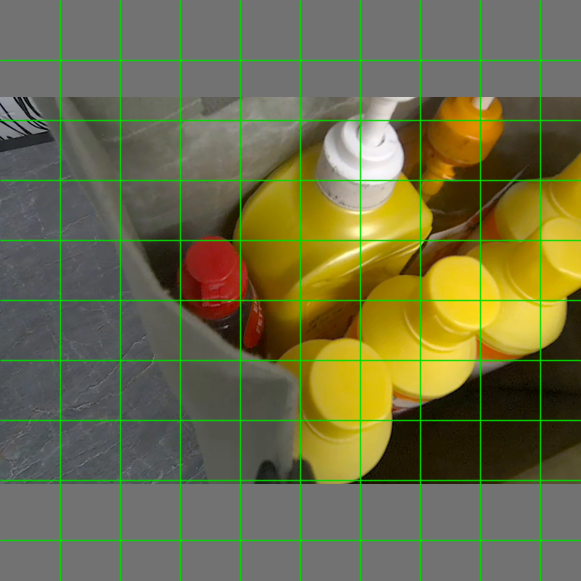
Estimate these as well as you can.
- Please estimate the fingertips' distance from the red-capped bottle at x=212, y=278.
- I estimate 82 mm.
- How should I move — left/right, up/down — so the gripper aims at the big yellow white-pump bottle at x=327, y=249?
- Approximately 21 mm to the right and 4 mm up.
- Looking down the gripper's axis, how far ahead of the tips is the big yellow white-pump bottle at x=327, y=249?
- Around 101 mm forward.
